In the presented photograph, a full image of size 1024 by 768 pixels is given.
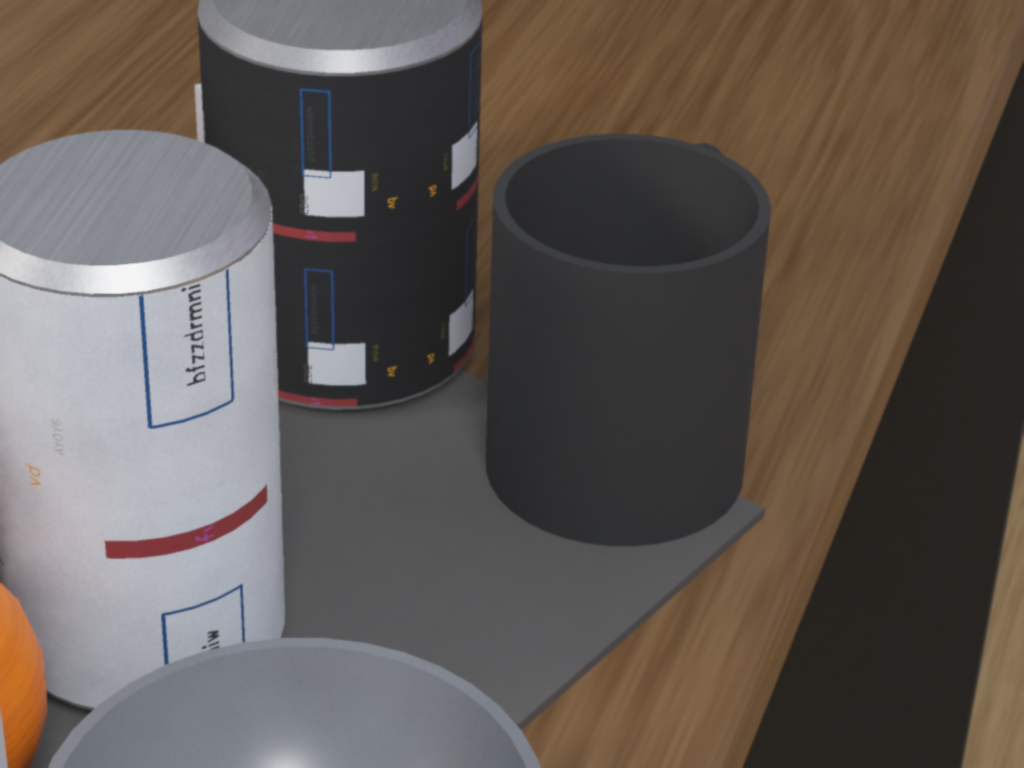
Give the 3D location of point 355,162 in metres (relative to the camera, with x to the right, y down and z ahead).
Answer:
(-0.040, -0.056, 0.608)

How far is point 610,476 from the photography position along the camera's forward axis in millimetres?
599

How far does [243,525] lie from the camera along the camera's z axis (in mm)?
534

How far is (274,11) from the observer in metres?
0.612

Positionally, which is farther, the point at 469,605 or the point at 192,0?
the point at 192,0

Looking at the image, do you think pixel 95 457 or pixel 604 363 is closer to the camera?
pixel 95 457

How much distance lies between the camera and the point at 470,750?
51.6cm

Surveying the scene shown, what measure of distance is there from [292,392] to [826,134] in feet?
0.794

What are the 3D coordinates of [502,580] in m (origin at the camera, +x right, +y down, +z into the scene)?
(-0.002, 0.049, 0.599)

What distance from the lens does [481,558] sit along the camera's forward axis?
60.6 centimetres

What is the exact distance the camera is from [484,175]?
2.541 ft

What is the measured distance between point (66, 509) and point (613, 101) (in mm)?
352

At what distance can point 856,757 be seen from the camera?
1414mm

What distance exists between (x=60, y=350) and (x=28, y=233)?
0.025 meters

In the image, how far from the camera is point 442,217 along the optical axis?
0.631 meters

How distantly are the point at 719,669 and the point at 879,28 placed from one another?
0.366 m

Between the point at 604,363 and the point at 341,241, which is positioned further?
the point at 341,241

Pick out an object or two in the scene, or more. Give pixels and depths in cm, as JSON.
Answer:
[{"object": "mug", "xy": [619, 344], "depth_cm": 57.7}]
